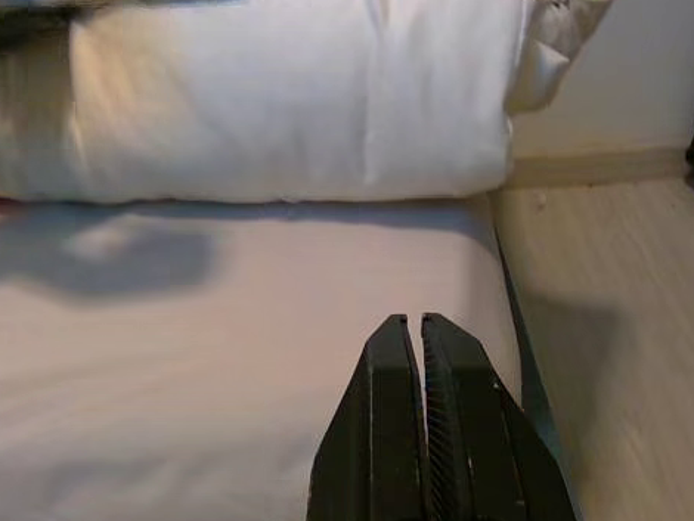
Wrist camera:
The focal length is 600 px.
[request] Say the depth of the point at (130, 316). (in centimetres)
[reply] 22.4
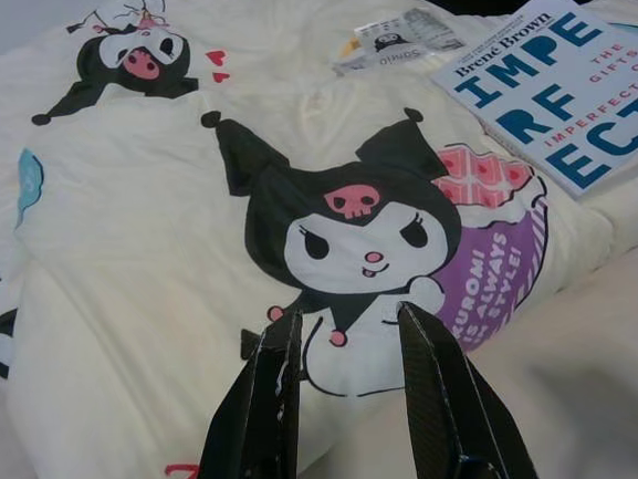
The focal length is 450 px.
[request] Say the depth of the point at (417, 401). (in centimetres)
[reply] 9.2
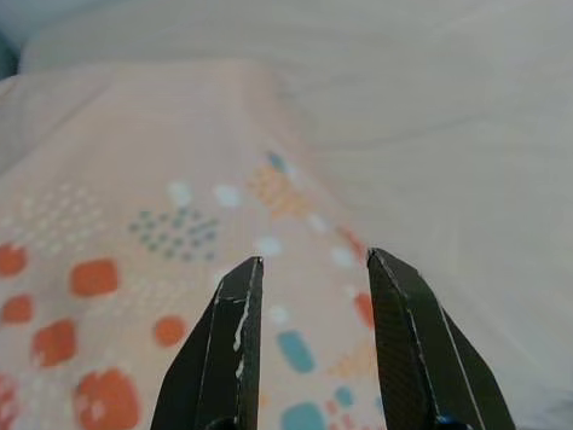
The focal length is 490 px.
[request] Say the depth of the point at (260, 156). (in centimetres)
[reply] 42.0
